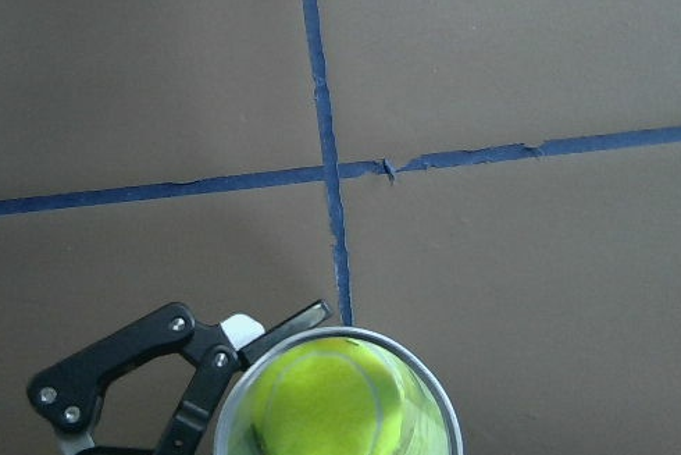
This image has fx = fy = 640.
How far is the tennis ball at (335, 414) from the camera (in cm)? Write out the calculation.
True size ≈ 5.2 cm
Edges: (252, 414), (402, 414)
Size in pixels = 402 - 252 = 150 px
Depth = focal length * true size / size in pixels = 640 * 5.2 / 150 = 22.2 cm
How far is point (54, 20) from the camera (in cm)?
44.8
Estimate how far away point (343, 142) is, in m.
0.42
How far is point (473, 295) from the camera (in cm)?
40.8
